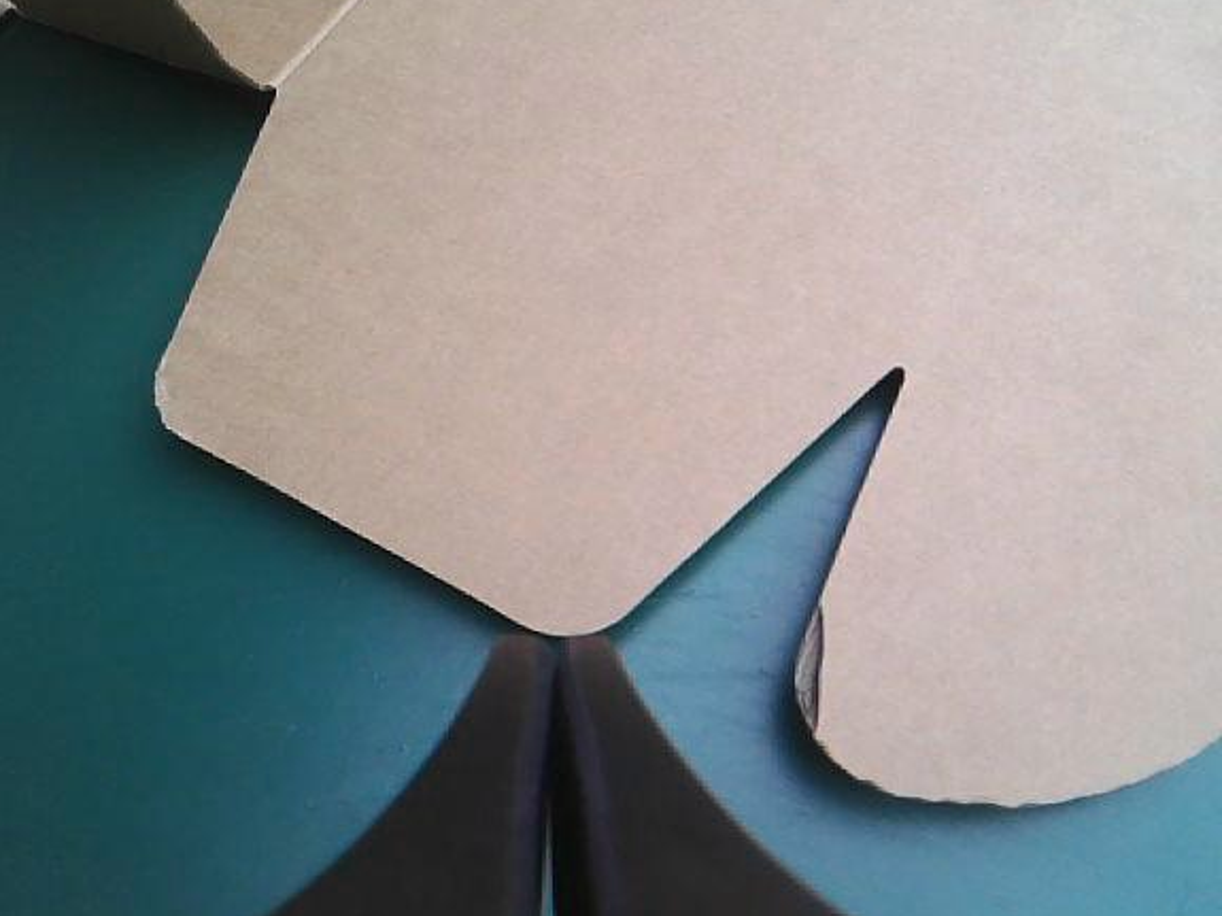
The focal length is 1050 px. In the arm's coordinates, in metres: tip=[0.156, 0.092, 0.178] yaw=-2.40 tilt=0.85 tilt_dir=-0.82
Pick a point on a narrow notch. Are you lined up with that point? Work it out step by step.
Narrow notch: at (878, 400)
Spot straight below the gripper: (543, 827)
Error right in the image ≈ 0.079 m
Error up in the image ≈ 0.096 m
Image right, in the arm's axes = (cos(yaw), sin(yaw)) = (cos(-2.40), sin(-2.40)) = (-0.737, -0.675)
Image up, in the arm's axes = (-sin(yaw), cos(yaw)) = (0.675, -0.737)
Move = error right · image right + error up · image up = 0.079 · (-0.737, -0.675) + 0.096 · (0.675, -0.737) = (0.007, -0.124) m
Goal = tip + move = (0.156, 0.092) + (0.007, -0.124) = (0.163, -0.032) m
Length of the move = √(0.007² + (-0.124)²) = 0.124 m
Lined up (within 0.02 m)? 0.124 ≥ 0.02, so no
